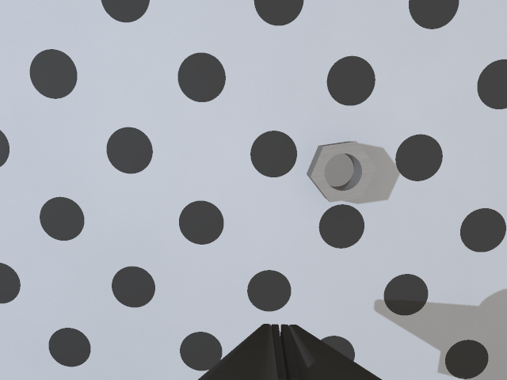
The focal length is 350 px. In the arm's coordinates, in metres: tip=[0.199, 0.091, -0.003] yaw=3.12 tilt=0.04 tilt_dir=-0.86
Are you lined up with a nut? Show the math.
Nut: pixel (357, 177)
Going straight down, the gripper lands at: (273, 279)
Offset right in the picture ≈ 0.027 m
Offset up in the picture ≈ 0.042 m
Picture right, in the arm's axes = (cos(yaw), sin(yaw)) = (cos(3.12), sin(3.12)) = (-1.000, 0.022)
Picture up, in the arm's axes = (-sin(yaw), cos(yaw)) = (-0.022, -1.000)
Move = offset right × picture right + offset up × picture up = 0.027 × (-1.000, 0.022) + 0.042 × (-0.022, -1.000) = (-0.028, -0.041) m
Target = tip + move = (0.199, 0.091) + (-0.028, -0.041) = (0.171, 0.050) m
Length of the move = √((-0.028)² + (-0.041)²) = 0.050 m
Lined up (within 0.02 m)? 0.050 ≥ 0.02, so no
